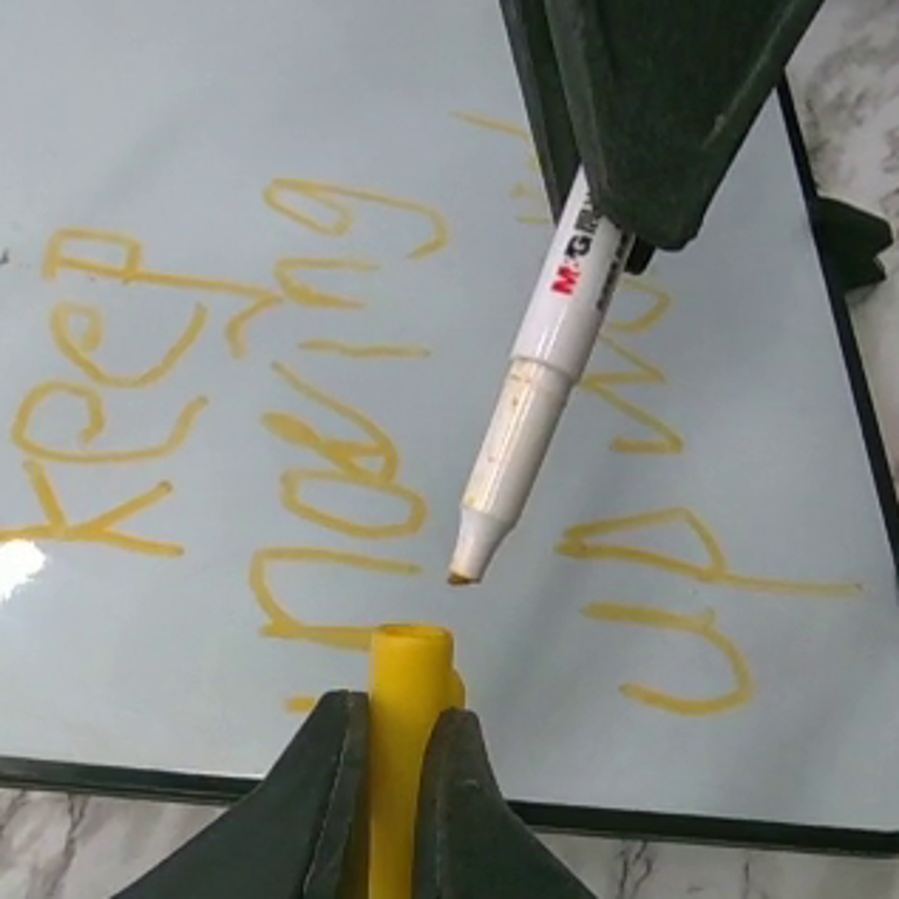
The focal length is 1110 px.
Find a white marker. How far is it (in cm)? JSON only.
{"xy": [579, 276], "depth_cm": 14.3}
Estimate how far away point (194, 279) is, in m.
0.32
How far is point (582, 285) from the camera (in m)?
0.14
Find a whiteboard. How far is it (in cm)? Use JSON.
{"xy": [126, 438], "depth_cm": 28.4}
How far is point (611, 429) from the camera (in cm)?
31.6
